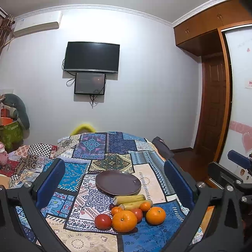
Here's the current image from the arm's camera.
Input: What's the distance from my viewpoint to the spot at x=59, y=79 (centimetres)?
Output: 132.2cm
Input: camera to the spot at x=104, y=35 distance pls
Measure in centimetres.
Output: 133.0cm
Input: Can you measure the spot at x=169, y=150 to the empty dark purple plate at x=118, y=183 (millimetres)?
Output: 1458mm
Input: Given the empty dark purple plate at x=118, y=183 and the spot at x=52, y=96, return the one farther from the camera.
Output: the spot at x=52, y=96
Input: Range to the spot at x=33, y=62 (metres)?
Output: 1.126m
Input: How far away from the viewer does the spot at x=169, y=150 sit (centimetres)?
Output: 173.8cm
